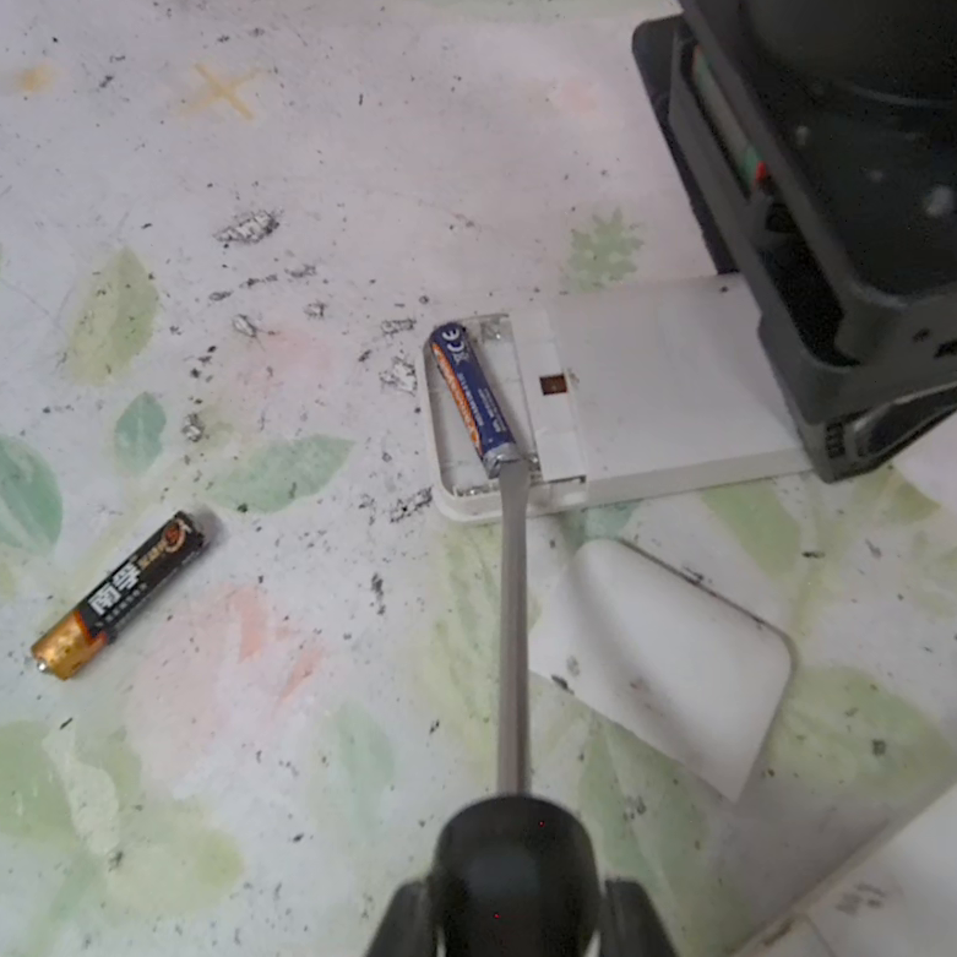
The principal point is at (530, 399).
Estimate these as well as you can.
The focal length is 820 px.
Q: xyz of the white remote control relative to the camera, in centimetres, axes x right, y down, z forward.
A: (2.9, -1.5, 20.4)
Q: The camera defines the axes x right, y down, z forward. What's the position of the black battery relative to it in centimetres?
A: (-9.0, 2.9, 18.7)
